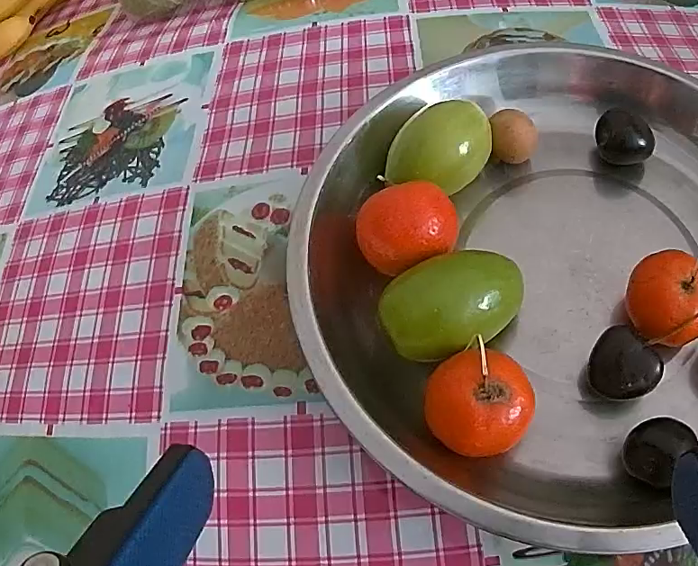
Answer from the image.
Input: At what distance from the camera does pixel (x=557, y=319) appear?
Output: 213 mm.
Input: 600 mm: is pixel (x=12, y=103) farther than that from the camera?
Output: Nope.
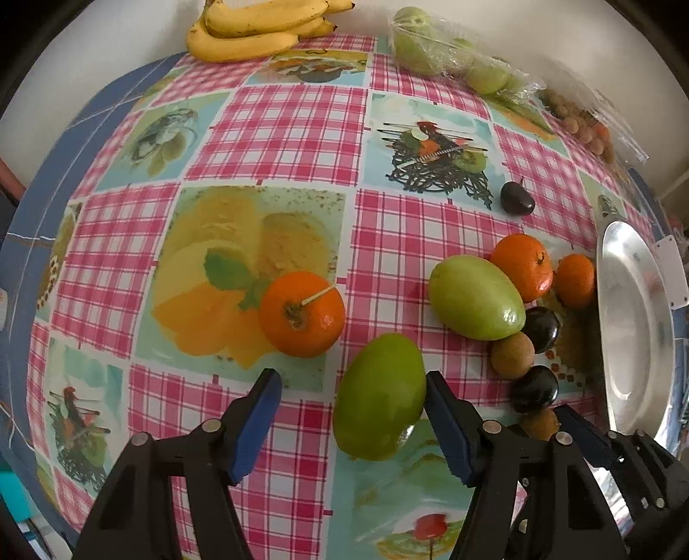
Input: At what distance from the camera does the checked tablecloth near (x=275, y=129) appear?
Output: 166 mm.
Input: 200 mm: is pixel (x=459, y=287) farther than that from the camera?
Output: Nope.
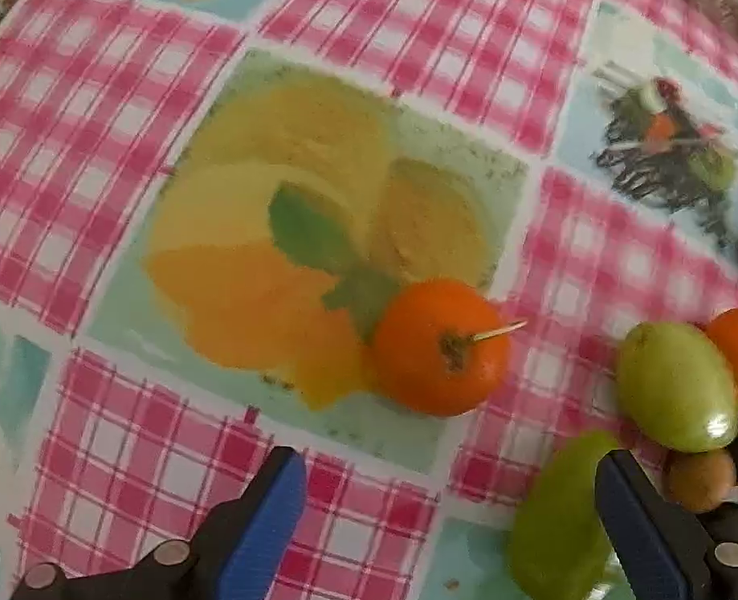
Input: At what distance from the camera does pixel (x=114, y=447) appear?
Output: 132 mm.
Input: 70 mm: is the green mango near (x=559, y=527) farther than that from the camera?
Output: Yep.
